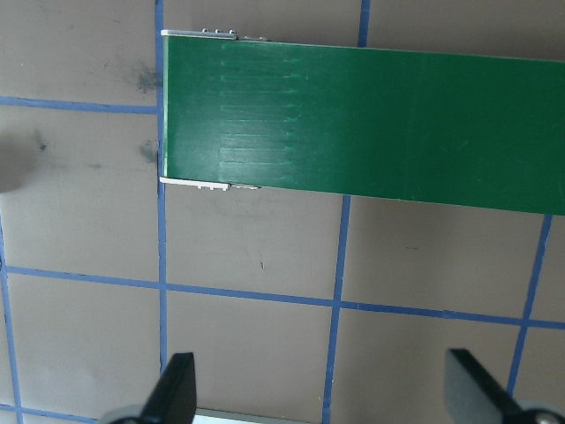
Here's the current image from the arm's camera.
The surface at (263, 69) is 7.0 cm above the work surface.
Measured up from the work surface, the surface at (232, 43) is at 7.1 cm.
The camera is 50.8 cm above the work surface.
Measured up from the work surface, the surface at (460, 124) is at 6.8 cm.
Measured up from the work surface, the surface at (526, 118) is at 6.6 cm.
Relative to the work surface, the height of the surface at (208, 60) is 7.1 cm.
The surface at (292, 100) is 7.0 cm above the work surface.
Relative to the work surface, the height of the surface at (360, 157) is 7.1 cm.
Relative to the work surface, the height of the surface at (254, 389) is 0.0 cm.
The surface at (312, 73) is 7.0 cm above the work surface.
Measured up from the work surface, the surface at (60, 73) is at 0.0 cm.
